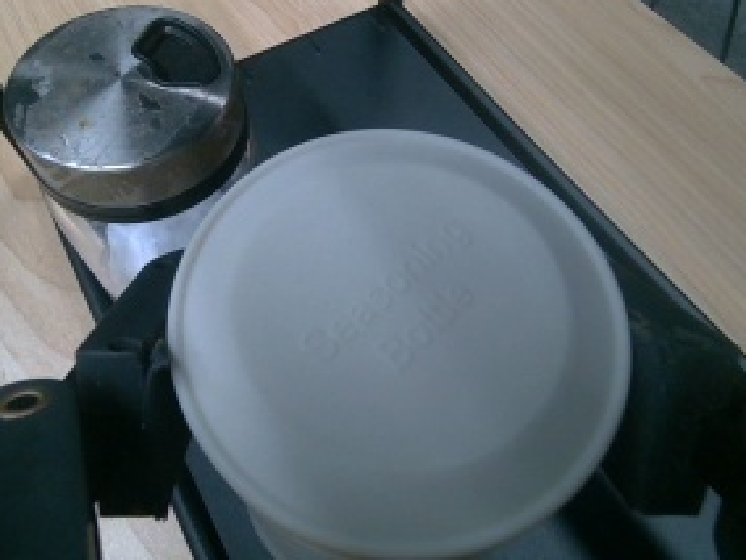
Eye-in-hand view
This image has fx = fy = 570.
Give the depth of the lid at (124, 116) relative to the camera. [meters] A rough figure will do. about 0.13 meters
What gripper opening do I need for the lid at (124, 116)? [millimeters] about 49 millimeters
